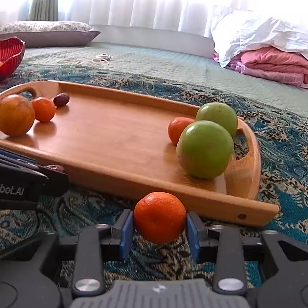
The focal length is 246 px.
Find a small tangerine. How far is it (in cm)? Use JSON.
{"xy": [160, 218], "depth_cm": 13.3}
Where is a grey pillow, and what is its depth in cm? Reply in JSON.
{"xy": [45, 32], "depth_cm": 116.4}
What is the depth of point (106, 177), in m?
0.202
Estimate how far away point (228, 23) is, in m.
1.298
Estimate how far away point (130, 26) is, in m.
1.565
